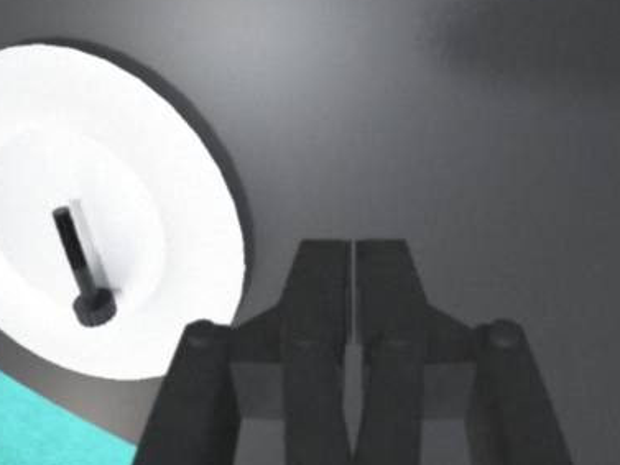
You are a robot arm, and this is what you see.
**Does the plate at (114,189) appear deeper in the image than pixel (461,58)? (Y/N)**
Y

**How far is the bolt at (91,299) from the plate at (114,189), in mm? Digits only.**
73

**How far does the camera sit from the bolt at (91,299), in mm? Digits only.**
302

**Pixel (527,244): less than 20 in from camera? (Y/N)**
Y

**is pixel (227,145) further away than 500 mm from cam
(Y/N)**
N

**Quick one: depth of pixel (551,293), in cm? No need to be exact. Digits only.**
30

